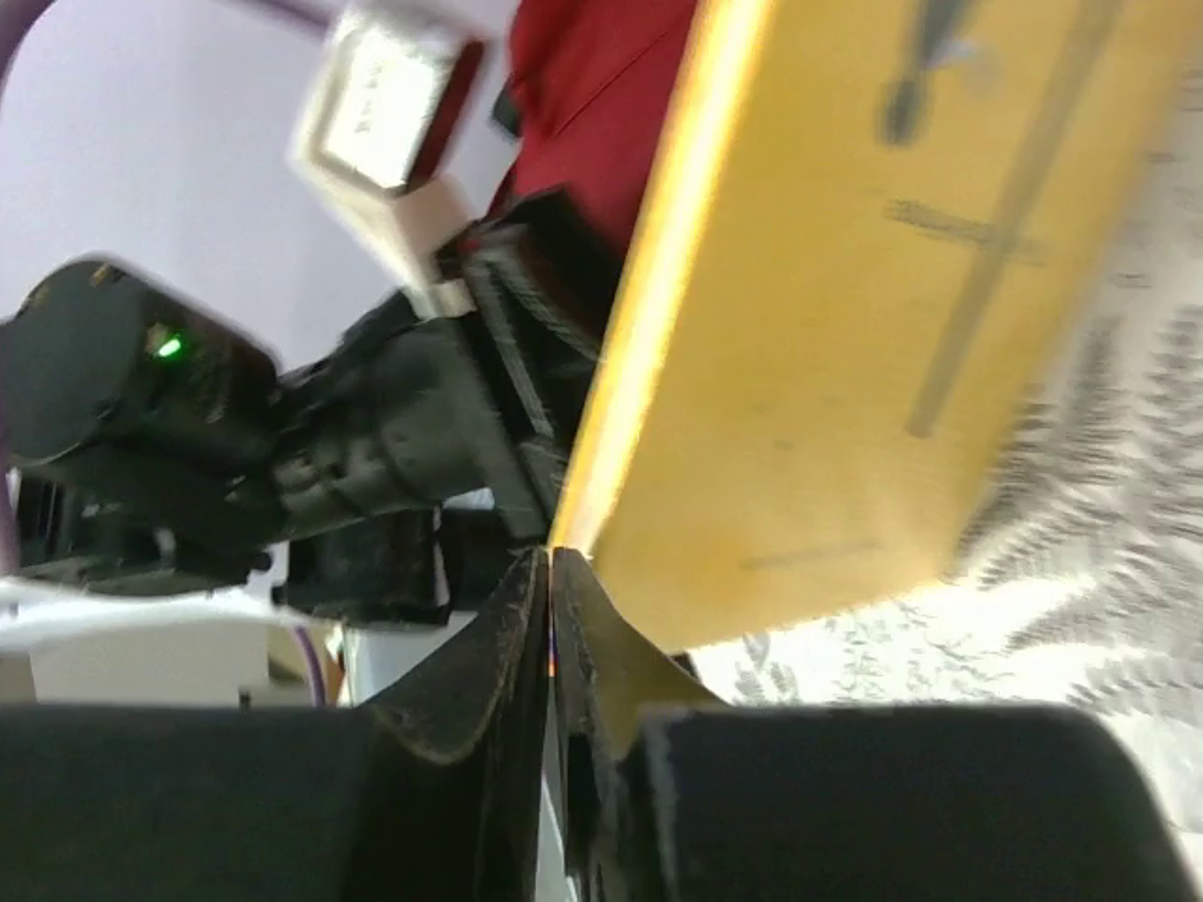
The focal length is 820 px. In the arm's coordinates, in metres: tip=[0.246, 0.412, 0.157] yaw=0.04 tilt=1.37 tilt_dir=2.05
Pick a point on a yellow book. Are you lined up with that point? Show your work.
Yellow book: at (908, 139)
Going straight down, the gripper lands at: (1071, 579)
Error right in the image ≈ 0.046 m (measured in the arm's xy plane; from this camera angle, the point appears left of the landing spot)
Error up in the image ≈ 0.074 m
Image right, in the arm's axes = (cos(yaw), sin(yaw)) = (cos(0.04), sin(0.04)) = (0.999, 0.040)
Image up, in the arm's axes = (-sin(yaw), cos(yaw)) = (-0.040, 0.999)
Move = error right * image right + error up * image up = 0.046 * (0.999, 0.040) + 0.074 * (-0.040, 0.999) = (0.043, 0.076) m
Target = tip + move = (0.246, 0.412) + (0.043, 0.076) = (0.289, 0.488) m
Distance to move = sqrt(0.043^2 + 0.076^2) = 0.087 m
Lined up (within 0.02 m)? 0.087 >= 0.02, so no
